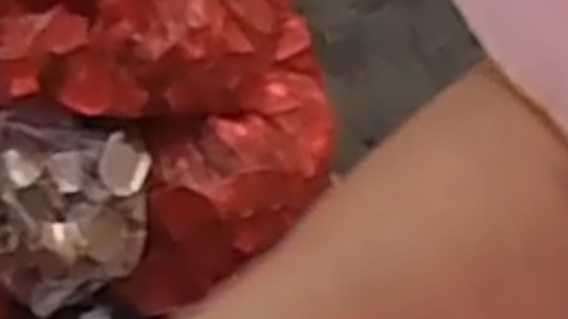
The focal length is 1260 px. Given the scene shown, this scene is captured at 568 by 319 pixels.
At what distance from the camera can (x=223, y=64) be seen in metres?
1.137

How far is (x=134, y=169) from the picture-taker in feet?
3.565

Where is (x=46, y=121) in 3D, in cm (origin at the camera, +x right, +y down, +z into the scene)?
(-20.3, -3.3, 106.5)

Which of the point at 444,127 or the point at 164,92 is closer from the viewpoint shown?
the point at 444,127

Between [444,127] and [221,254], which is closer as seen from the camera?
[444,127]

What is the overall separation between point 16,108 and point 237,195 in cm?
22.2

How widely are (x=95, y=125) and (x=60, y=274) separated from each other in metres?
0.132

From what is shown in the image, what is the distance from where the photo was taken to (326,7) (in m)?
1.589

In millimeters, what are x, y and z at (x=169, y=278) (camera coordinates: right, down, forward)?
(-106, 111, 1163)

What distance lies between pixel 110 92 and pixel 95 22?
6.1 centimetres

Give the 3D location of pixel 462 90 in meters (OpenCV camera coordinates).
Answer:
(0.044, -0.017, 0.320)

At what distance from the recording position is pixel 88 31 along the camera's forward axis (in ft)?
3.415

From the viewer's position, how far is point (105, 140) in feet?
3.558

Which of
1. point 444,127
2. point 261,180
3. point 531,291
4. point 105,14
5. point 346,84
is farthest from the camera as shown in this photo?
point 346,84

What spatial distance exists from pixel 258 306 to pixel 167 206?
2.982 ft

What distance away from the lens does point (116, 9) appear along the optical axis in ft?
3.442

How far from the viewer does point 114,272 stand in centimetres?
111.0

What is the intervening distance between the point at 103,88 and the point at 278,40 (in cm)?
24.8

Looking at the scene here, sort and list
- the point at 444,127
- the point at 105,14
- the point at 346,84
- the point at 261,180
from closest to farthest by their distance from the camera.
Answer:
the point at 444,127 < the point at 105,14 < the point at 261,180 < the point at 346,84

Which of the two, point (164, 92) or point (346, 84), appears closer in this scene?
point (164, 92)

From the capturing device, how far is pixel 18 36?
1.050m

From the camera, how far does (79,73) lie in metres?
1.036

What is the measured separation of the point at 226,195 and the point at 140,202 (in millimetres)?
85
